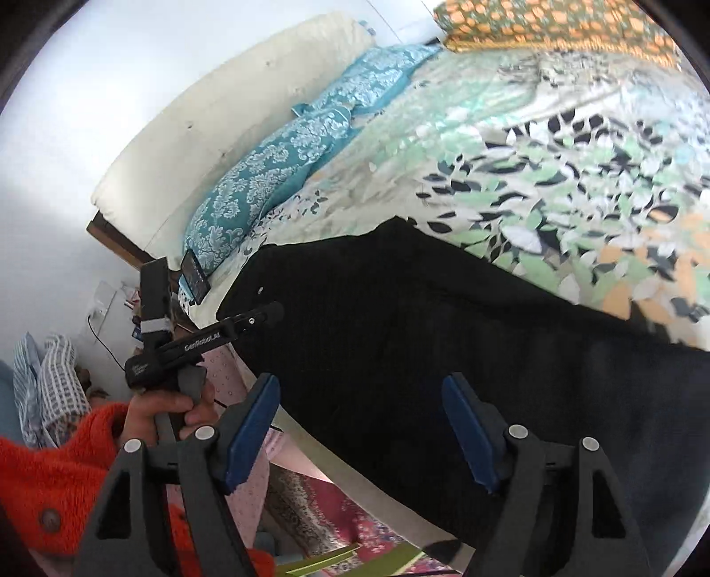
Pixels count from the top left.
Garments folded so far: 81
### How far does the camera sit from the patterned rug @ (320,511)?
0.615 meters.

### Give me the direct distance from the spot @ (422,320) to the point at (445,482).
0.137 meters.

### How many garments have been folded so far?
So far, 81 garments have been folded.

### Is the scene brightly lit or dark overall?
The scene is brightly lit overall, though the corners of the image are dark.

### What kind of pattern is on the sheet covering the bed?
Scattered leaves

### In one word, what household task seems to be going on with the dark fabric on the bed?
Folding

